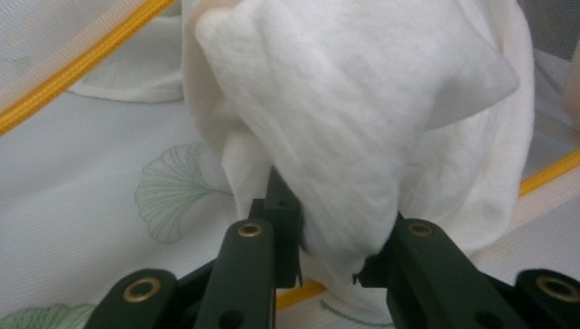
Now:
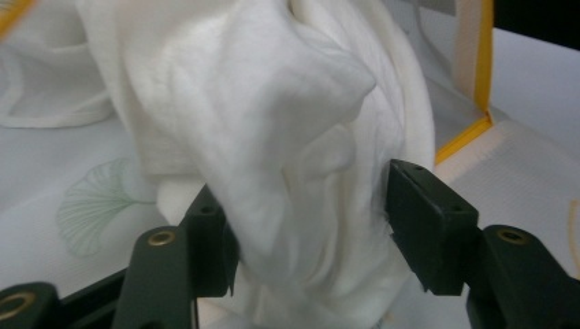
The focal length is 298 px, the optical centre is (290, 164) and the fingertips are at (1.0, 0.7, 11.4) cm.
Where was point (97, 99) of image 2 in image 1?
[176, 77]
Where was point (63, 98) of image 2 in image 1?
[140, 72]
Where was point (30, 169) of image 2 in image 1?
[105, 141]
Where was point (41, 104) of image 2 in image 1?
[118, 76]
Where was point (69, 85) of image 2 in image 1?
[149, 60]
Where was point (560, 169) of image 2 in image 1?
out of view
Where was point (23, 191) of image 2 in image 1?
[100, 163]
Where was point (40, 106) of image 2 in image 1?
[116, 77]
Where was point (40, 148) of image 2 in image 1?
[114, 121]
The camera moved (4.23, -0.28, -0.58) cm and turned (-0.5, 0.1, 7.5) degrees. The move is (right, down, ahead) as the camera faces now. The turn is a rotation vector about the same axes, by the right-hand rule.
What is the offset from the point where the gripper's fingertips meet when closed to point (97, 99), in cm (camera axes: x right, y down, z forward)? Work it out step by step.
Match in image 1: (176, 77)
Lens distortion: small
Without the rotation = (176, 77) rotated by (0.5, -0.1, -7.5) degrees = (165, 90)
Parallax in x = 165 - 97 = 68 px
Pixels from centre = 165 - 290 = -125 px
Depth = (focal length · move right - pixels from centre · move ahead) / parallax = (298 · 4.23 - (-125) · (-0.58)) / 68 = (1260.54 - 72.5) / 68 = 1188.04 / 68 = 17.5 cm
Right of the camera = (x - centre x) · depth / focal length = (97 - 290) · 17.5 / 298 = -11.3 cm
Down from the camera = (y - centre y) · depth / focal length = (99 - 164) · 17.5 / 298 = -3.8 cm
From the fingertips = (right, down, depth) - fingertips = (-11.3, -3.8, 17.5) - (1.0, 0.7, 11.4) = (-12.3, -4.5, 6.1) cm
Between the fingers? no
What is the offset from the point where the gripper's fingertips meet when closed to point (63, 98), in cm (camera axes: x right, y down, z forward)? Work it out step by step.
Match in image 1: (140, 72)
Lens distortion: small
Without the rotation = (140, 72) rotated by (0.5, -0.1, -7.5) degrees = (128, 90)
Parallax in x = 128 - 63 = 65 px
Pixels from centre = 128 - 290 = -162 px
Depth = (focal length · move right - pixels from centre · move ahead) / parallax = (298 · 4.23 - (-162) · (-0.58)) / 65 = (1260.54 - 93.96) / 65 = 1166.58 / 65 = 17.9 cm
Right of the camera ≈ -13.8 cm
Down from the camera ≈ -4.1 cm
From the fingertips = (right, down, depth) - fingertips = (-13.8, -4.1, 17.9) - (1.0, 0.7, 11.4) = (-14.8, -4.8, 6.5) cm
Between the fingers? no
